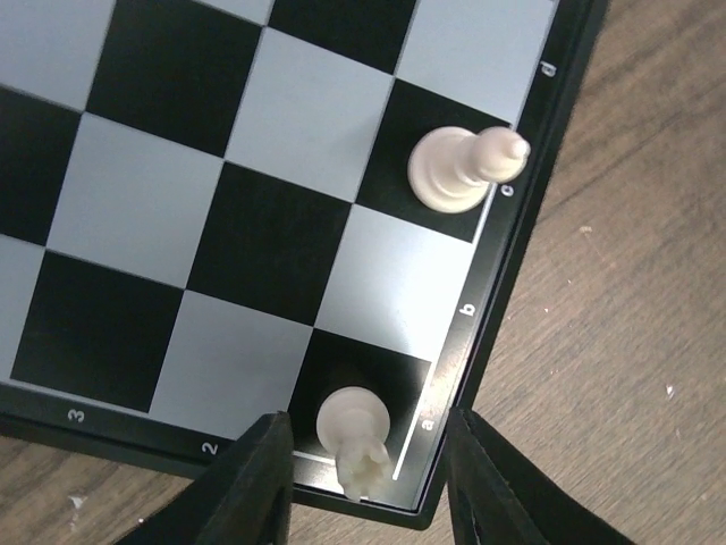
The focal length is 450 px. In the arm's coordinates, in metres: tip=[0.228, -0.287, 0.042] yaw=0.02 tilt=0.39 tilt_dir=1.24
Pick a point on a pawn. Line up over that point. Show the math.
Pawn: at (455, 164)
Going straight down, the gripper lands at: (370, 438)
Gap right in the picture ≈ 0.018 m
Gap up in the picture ≈ 0.058 m
Picture right, in the arm's axes = (cos(yaw), sin(yaw)) = (cos(0.02), sin(0.02)) = (1.000, 0.020)
Picture up, in the arm's axes = (-sin(yaw), cos(yaw)) = (-0.020, 1.000)
Move = gap right * picture right + gap up * picture up = 0.018 * (1.000, 0.020) + 0.058 * (-0.020, 1.000) = (0.017, 0.058) m
New position = tip + move = (0.228, -0.287) + (0.017, 0.058) = (0.245, -0.229) m
Length of the move = sqrt(0.017^2 + 0.058^2) = 0.060 m
Lined up before moving (within 0.02 m)? 0.060 >= 0.02, so no
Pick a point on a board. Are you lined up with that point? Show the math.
Board: at (222, 252)
Going straight down, the gripper lands at: (370, 438)
Gap right in the picture ≈ -0.032 m
Gap up in the picture ≈ 0.040 m
Picture right, in the arm's axes = (cos(yaw), sin(yaw)) = (cos(0.02), sin(0.02)) = (1.000, 0.020)
Picture up, in the arm's axes = (-sin(yaw), cos(yaw)) = (-0.020, 1.000)
Move = gap right * picture right + gap up * picture up = -0.032 * (1.000, 0.020) + 0.040 * (-0.020, 1.000) = (-0.033, 0.039) m
New position = tip + move = (0.228, -0.287) + (-0.033, 0.039) = (0.195, -0.248) m
Length of the move = sqrt((-0.033)^2 + 0.039^2) = 0.051 m
Lined up (within 0.02 m)? 0.051 >= 0.02, so no
